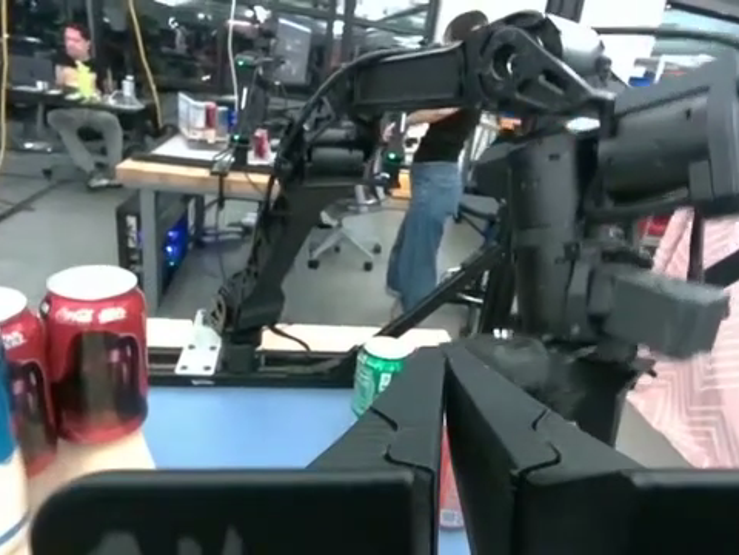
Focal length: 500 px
(1) Please report the distance between the lens and the spot at pixel (x=142, y=395). Measure in centimeters. No need to be exact. Digits only.
Solution: 38
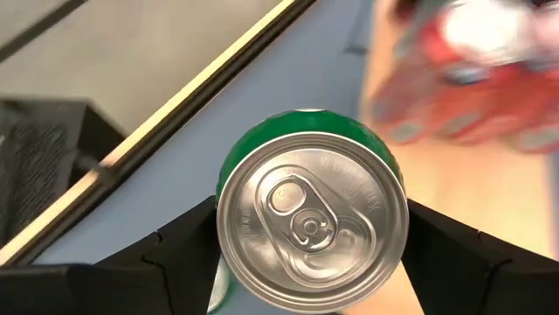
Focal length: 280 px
(2) Please report the distance between the lens and the spot at pixel (x=183, y=217). Measure in centimeters. No need to be exact. Digits only.
Solution: 9
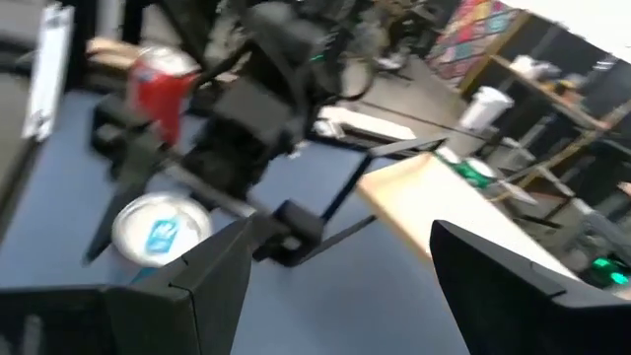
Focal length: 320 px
(3) Please report the distance between the lens and the spot at pixel (x=196, y=136). Measure in centimeters. No need to be exact. Digits only.
Solution: 22
